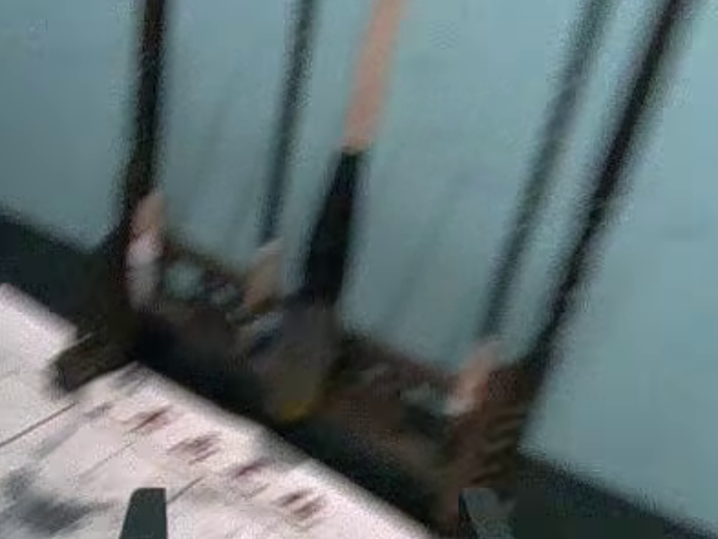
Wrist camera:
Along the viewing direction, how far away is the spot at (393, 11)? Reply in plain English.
It's 11.5 inches away.

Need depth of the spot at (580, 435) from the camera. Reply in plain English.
The spot at (580, 435) sits about 18.0 inches away.

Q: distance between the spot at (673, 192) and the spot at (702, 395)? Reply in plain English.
Estimated: 4.5 inches.

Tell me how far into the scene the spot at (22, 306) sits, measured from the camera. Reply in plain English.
19.8 inches from the camera.

